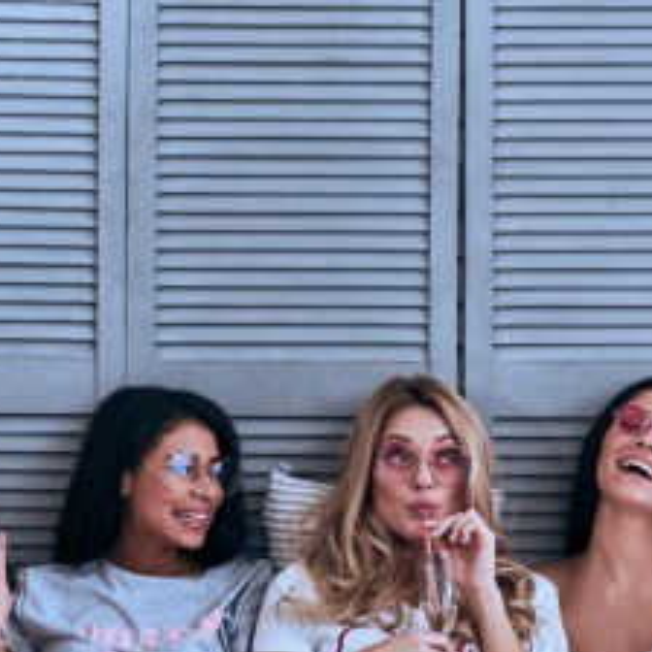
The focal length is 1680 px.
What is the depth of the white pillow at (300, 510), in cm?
289.3
